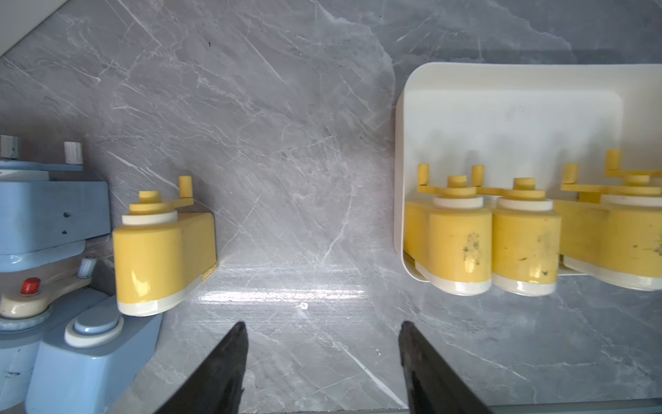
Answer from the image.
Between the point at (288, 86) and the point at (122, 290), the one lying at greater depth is the point at (288, 86).
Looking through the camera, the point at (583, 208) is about 21.2 cm away.
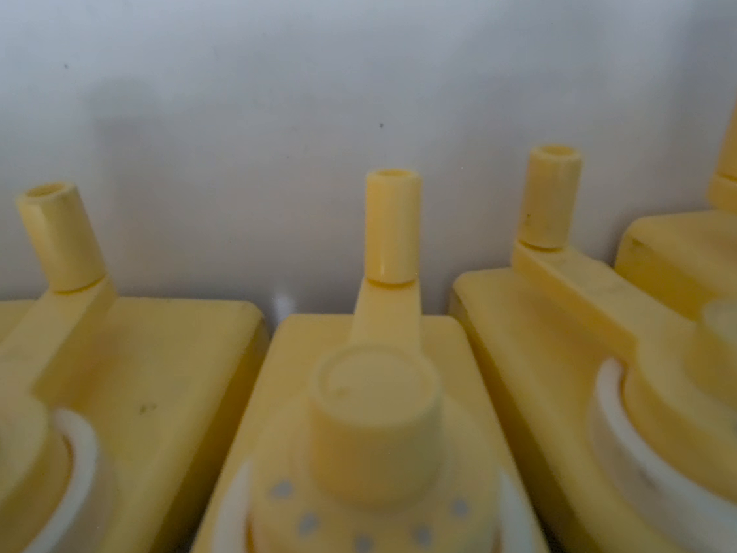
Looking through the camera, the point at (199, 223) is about 11.4 cm away.
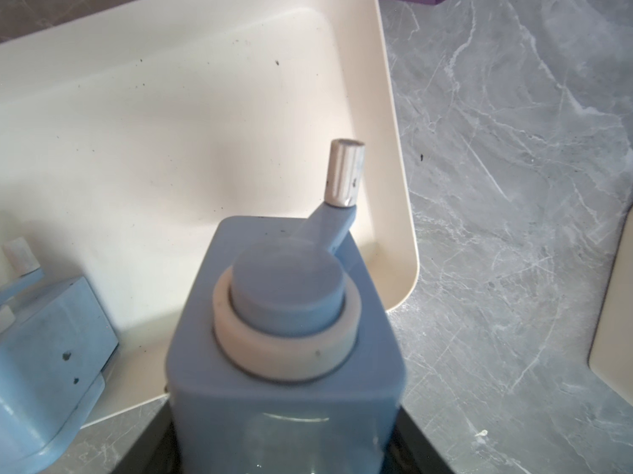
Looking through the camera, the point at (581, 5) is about 20.8 cm away.
